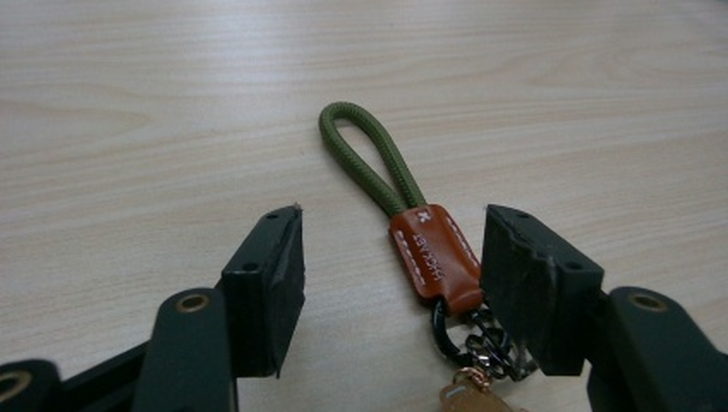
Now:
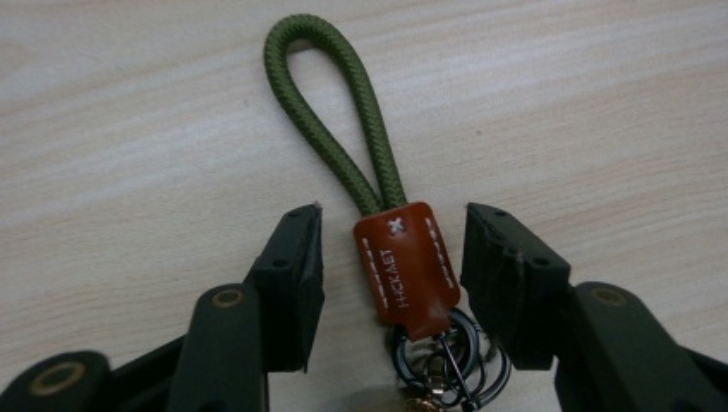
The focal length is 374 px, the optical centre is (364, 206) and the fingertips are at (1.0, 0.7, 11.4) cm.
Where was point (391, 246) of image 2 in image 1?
[421, 231]
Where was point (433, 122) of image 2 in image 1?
[450, 167]
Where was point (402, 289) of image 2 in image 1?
[436, 263]
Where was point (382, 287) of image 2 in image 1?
[417, 268]
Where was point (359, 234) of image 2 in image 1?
[394, 228]
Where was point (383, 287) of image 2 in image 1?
[419, 267]
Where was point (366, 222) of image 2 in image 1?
[399, 217]
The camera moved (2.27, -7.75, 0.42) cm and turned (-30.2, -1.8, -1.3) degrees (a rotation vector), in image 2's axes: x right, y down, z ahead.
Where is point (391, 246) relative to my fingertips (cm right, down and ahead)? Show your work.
Match in image 1: (421, 231)
Lens distortion: small
With the camera's turn undone = (421, 231) rotated by (30.2, 1.8, 1.3) degrees = (442, 22)
Disparity in y = 22 - 246 = -224 px
Pixels from centre = 22 - 206 = -184 px
Depth = (focal length * move down - pixels from centre * move ahead) / disparity = (374 * (-7.75) - (-184) * 0.42) / (-224) = (-2898.5 - (-77.28)) / (-224) = -2821.22 / (-224) = 12.6 cm
Right of the camera = (x - centre x) * depth / focal length = (391 - 364) * 12.6 / 374 = 0.9 cm
Down from the camera = (y - centre y) * depth / focal length = (246 - 206) * 12.6 / 374 = 1.3 cm
Offset = (right, down, depth) - fingertips = (0.9, 1.3, 12.6) - (1.0, 0.7, 11.4) = (-0.1, 0.6, 1.2) cm
Between the fingers? maybe
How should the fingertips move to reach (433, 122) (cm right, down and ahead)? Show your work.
Match in image 1: (450, 167)
Lens distortion: small
With the camera's turn undone = (450, 167) rotated by (30.2, 1.8, 1.3) degrees = (488, -66)
Disparity in y = -66 - 122 = -188 px
Pixels from centre = -66 - 206 = -272 px
Depth = (focal length * move down - pixels from centre * move ahead) / disparity = (374 * (-7.75) - (-272) * 0.42) / (-188) = (-2898.5 - (-114.24)) / (-188) = -2784.26 / (-188) = 14.8 cm
Right of the camera = (x - centre x) * depth / focal length = (433 - 364) * 14.8 / 374 = 2.7 cm
Down from the camera = (y - centre y) * depth / focal length = (122 - 206) * 14.8 / 374 = -3.3 cm
Offset = (right, down, depth) - fingertips = (2.7, -3.3, 14.8) - (1.0, 0.7, 11.4) = (1.7, -4.0, 3.4) cm
Between the fingers? no
